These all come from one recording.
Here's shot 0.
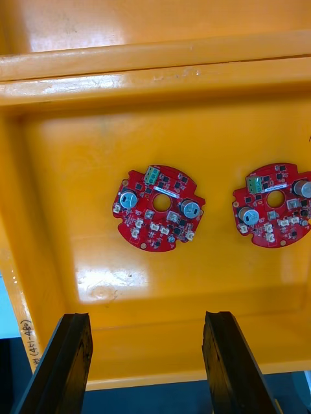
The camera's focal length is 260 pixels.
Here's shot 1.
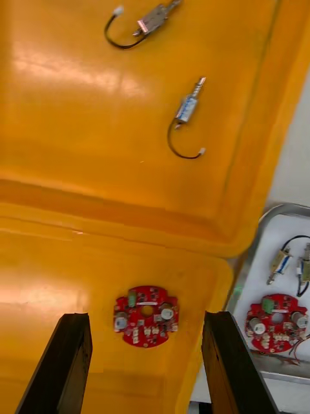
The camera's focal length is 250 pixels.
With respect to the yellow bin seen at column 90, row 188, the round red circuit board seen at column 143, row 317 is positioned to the right in the frame.
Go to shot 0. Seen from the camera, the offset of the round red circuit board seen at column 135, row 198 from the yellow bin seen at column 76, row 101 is 0.039 m right, 0.070 m down and 0.071 m forward.
